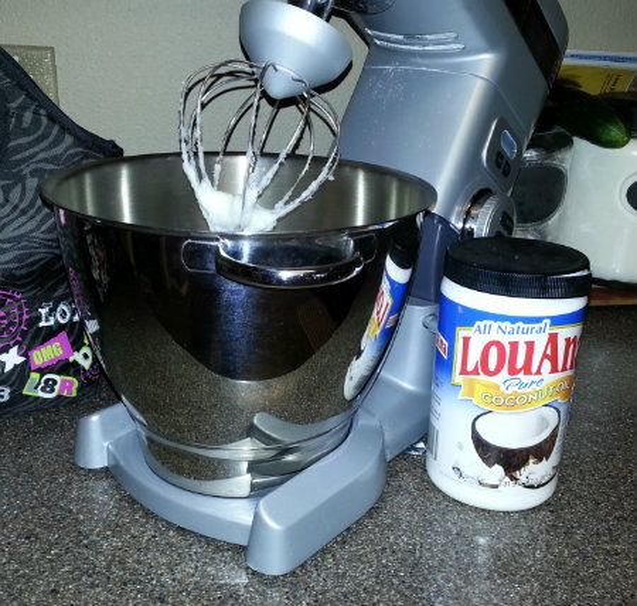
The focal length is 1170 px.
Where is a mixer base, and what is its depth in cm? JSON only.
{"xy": [251, 517], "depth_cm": 70.0}
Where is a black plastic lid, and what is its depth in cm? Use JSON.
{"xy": [518, 268], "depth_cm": 69.8}
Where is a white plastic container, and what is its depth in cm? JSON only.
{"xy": [506, 368], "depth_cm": 70.8}
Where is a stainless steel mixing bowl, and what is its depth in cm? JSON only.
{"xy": [230, 310], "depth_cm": 64.1}
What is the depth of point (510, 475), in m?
0.73
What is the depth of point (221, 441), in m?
0.70
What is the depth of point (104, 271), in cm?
65.7
